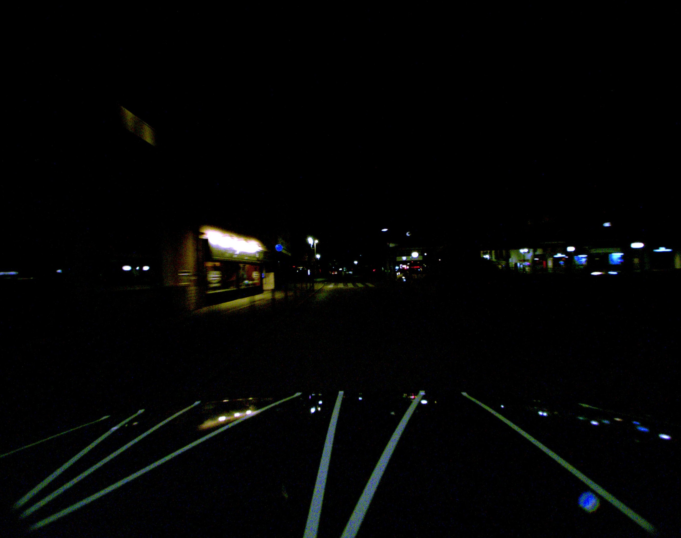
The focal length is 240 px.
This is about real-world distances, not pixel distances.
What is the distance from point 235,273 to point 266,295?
3576 mm

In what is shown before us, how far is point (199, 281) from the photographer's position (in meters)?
10.0

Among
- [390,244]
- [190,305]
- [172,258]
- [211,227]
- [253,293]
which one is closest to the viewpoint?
[172,258]

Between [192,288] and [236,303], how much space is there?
10.5 feet

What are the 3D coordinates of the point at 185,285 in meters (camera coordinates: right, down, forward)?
(-6.10, 0.54, 9.32)

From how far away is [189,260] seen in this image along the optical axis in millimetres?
9597

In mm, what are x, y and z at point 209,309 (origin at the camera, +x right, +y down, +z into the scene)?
(-5962, 1676, 10737)

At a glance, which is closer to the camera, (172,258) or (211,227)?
(172,258)

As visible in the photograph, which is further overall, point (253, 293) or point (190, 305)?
point (253, 293)

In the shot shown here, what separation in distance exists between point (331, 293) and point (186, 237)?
9.88m

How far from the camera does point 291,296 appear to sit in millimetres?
15314

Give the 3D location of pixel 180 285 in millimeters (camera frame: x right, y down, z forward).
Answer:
(-6112, 507, 9073)

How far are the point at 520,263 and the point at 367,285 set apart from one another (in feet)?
146

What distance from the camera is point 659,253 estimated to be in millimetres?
33982

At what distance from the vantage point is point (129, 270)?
755cm

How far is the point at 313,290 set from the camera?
19057 millimetres

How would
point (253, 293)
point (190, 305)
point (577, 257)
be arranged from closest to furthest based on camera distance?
point (190, 305)
point (253, 293)
point (577, 257)

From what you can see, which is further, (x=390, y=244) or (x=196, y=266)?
(x=390, y=244)

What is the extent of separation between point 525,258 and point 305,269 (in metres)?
45.5

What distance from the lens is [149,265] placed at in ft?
27.8

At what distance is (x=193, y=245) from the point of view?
986 cm

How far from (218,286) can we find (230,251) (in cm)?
254

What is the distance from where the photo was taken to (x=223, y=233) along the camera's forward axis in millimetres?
12139
